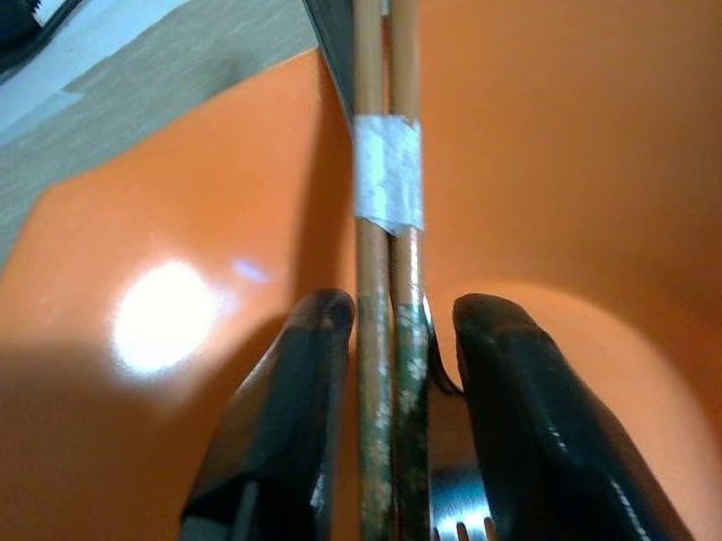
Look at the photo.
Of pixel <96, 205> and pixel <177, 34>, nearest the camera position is pixel <96, 205>.
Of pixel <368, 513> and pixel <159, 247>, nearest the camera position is pixel <368, 513>.
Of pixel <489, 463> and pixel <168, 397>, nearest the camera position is pixel <489, 463>.
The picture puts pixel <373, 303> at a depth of 9 cm.
